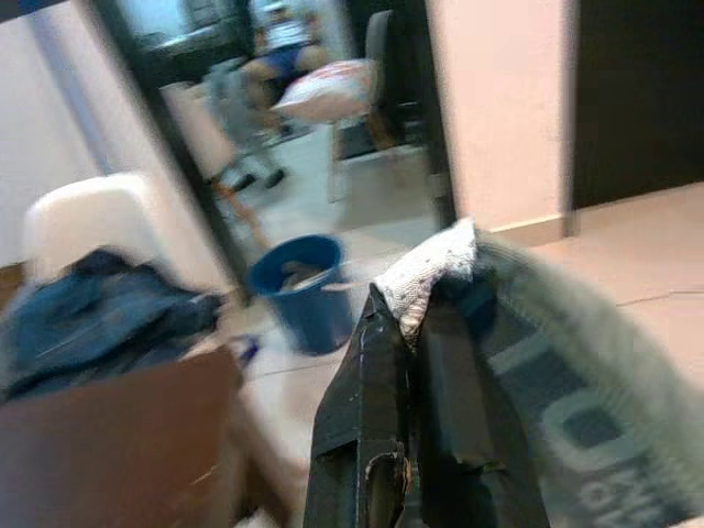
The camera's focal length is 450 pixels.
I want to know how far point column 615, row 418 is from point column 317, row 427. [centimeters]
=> 6.8
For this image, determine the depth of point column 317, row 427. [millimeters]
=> 75
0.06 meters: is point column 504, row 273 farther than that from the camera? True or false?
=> True.
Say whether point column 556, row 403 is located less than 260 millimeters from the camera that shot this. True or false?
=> True.
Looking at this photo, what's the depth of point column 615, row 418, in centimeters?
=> 9.9
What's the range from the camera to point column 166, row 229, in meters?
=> 0.680
